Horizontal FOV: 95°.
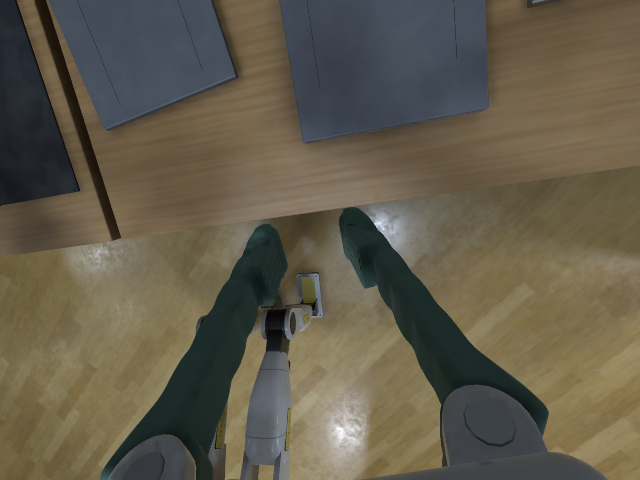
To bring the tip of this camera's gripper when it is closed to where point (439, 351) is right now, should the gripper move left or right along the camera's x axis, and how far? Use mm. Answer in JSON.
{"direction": "right", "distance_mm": 38}

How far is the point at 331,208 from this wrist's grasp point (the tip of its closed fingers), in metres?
0.316

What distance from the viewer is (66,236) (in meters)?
0.572

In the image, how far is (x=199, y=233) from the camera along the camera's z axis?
1.410m

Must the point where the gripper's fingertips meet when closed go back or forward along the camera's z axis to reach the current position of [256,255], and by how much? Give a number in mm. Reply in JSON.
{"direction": "back", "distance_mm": 29}

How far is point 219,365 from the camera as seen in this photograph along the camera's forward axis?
102 mm

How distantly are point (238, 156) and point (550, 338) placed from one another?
1.520 meters

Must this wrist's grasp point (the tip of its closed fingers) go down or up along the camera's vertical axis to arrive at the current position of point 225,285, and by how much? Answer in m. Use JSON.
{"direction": "down", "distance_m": 0.020}

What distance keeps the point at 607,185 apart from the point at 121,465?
5.186ft

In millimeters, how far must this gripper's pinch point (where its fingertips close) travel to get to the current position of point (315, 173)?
319

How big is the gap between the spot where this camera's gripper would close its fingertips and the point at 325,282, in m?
1.221

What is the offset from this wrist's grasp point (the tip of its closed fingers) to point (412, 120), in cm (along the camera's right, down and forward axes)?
(13.4, -16.8, 23.5)

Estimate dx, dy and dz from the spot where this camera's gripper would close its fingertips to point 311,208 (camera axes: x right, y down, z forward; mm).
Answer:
(-10, -53, 315)

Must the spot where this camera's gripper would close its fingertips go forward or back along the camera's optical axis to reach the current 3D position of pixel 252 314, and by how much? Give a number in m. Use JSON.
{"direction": "back", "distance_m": 0.043}

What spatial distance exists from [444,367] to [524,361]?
1631 mm

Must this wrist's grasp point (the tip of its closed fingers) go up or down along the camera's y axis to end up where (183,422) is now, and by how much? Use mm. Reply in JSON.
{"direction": "down", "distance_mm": 49}

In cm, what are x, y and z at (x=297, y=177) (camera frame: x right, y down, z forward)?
(-3.7, -10.3, 48.2)

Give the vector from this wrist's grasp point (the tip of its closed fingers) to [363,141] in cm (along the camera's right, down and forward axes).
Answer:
(7.2, -15.3, 27.8)

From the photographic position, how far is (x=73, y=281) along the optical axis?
1580 mm

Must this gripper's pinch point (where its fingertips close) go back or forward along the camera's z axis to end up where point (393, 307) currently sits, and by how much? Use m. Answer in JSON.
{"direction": "back", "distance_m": 0.059}
